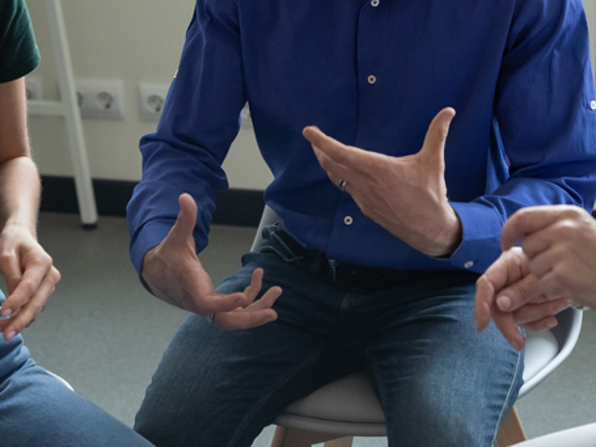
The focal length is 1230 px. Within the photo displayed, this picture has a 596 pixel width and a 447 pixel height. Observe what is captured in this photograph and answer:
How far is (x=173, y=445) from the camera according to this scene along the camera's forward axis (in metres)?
1.57

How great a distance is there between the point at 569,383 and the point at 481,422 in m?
1.10

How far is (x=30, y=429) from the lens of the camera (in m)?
1.45

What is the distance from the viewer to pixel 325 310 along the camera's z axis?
166 centimetres

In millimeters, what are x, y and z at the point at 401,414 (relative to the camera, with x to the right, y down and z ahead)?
(124, 228, 1503)

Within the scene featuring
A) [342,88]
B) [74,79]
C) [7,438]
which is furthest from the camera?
[74,79]

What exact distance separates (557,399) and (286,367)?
1.04m

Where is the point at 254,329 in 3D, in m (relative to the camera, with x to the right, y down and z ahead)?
(-0.06, 0.14, 1.65)

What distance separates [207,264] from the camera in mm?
3034

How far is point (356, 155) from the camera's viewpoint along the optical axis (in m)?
1.46

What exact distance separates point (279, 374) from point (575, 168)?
0.48 m

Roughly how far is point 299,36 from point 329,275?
0.34 metres

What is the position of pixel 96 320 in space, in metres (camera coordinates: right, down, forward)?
(-0.46, 0.22, 2.83)

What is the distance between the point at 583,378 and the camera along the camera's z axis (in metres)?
2.57

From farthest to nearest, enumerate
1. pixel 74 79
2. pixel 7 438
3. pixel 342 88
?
1. pixel 74 79
2. pixel 342 88
3. pixel 7 438

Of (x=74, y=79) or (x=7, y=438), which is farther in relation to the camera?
(x=74, y=79)

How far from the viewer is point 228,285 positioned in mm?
1740

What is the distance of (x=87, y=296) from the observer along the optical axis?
115 inches

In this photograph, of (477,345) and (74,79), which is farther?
(74,79)

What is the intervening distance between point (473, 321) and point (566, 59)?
0.38m

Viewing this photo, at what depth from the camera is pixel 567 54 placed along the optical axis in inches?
65.8

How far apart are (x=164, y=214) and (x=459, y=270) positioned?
0.40 m

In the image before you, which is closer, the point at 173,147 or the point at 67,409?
the point at 67,409
